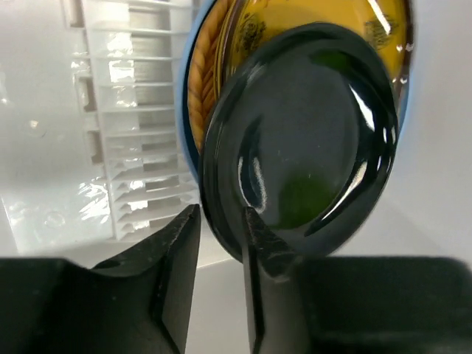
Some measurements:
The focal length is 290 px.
Which direction, left or right, aligns the end effector with the glossy black plate at x=310, y=141? Right, no doubt.
Compute the distance along the gripper's forward axis from the finger tips to the glossy black plate at x=310, y=141. The glossy black plate at x=310, y=141: 0.05 m.
the depth at the woven tan plate at x=200, y=88? Roughly 0.16 m from the viewpoint.
Would the tool's pointing direction hit within 0.04 m of the gold-centred dark plate at x=295, y=15? no
is the woven tan plate at x=200, y=88 on the gripper's right side no
lateral offset of the light blue plate at x=186, y=110 from the gripper fingers? It's 0.02 m to the left.
